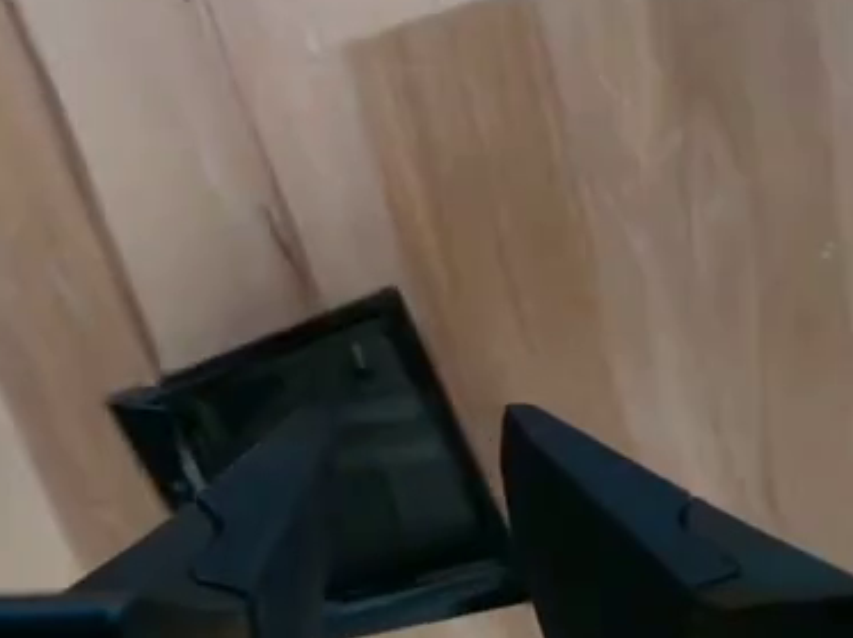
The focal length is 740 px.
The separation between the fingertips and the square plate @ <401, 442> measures 2.9 centimeters.
